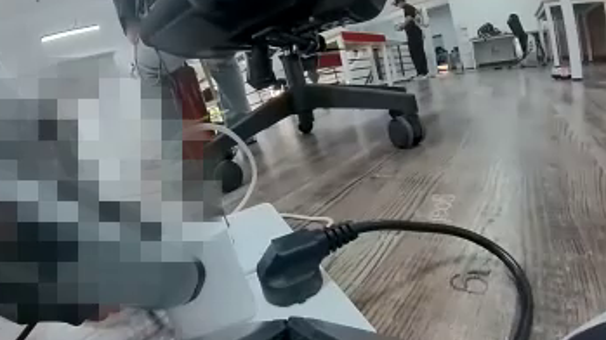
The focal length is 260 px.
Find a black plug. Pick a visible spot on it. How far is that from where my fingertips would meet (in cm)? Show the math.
Where the fingertips would meet: pixel (275, 316), depth ~ 10.7 cm
Black plug: pixel (287, 269), depth ~ 13.4 cm
Forward = object depth - fingertip depth = 13.4 - 10.7 = 2.7 cm
Right of the fingertips ~ 0.5 cm
Down from the fingertips ~ -1.3 cm
Straight-line distance = sqrt(forward**2 + right**2 + down**2) = sqrt(2.7**2 + 0.5**2 + (-1.3)**2) = 3.0 cm
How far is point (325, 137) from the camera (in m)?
0.77
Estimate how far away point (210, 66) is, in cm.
106.5
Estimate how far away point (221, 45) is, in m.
0.63
